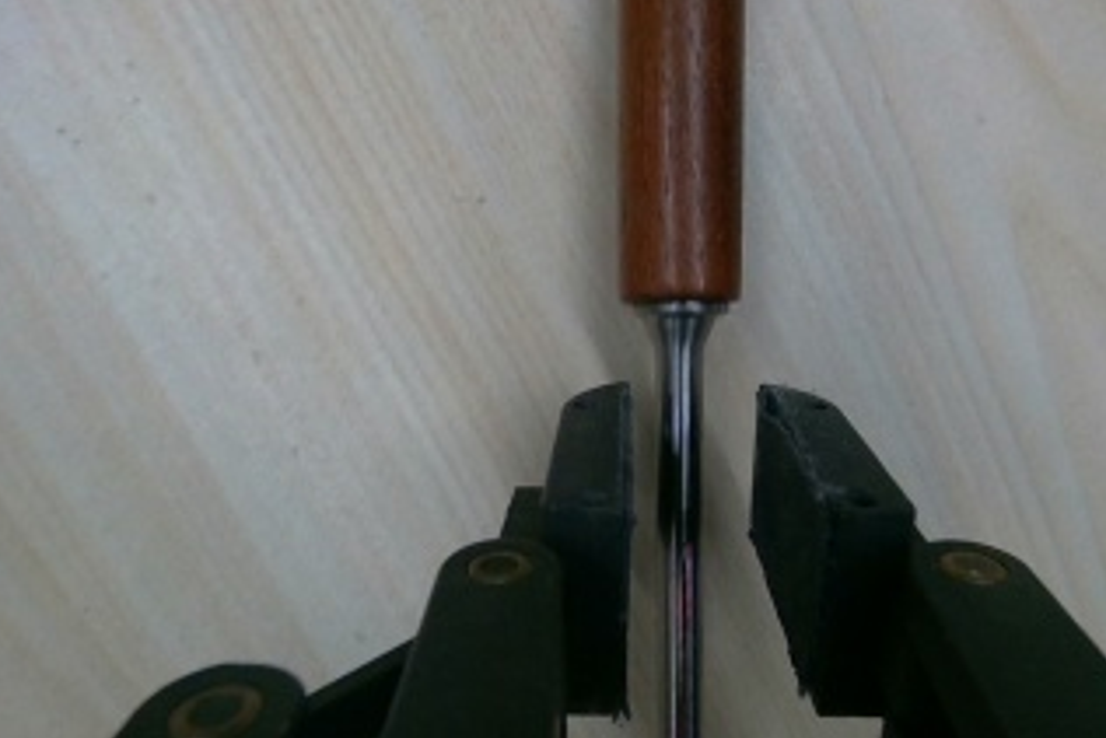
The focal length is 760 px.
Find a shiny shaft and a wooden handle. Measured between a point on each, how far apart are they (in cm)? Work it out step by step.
Shiny shaft: at (684, 320), depth ≈ 8.9 cm
Wooden handle: at (673, 208), depth ≈ 8.6 cm
Gap in the image plane ≈ 1.2 cm
Depth gap = 8.9 − 8.6 = 0.3 cm
Distance = √(gap in the image plane² + depth gap²) = √(1.2² + 0.3²) = 1.2 cm
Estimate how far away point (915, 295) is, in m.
0.12
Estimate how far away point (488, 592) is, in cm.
6.7
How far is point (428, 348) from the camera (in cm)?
11.7
